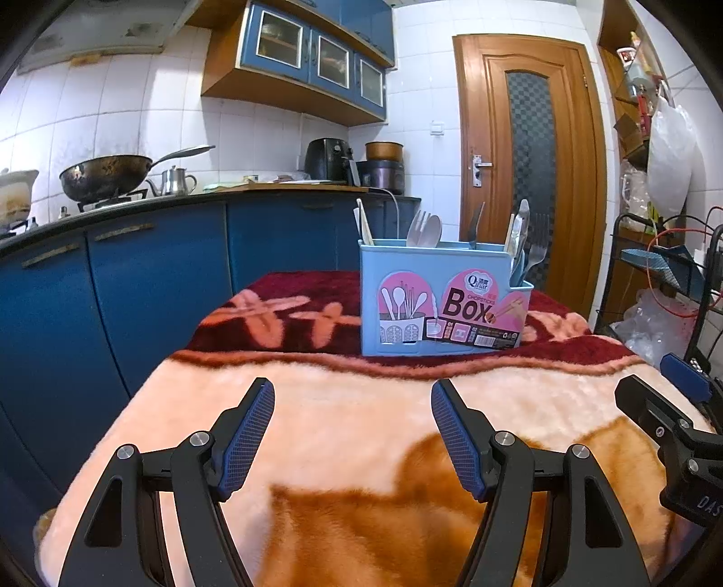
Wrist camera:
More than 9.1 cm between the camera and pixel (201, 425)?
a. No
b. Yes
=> b. Yes
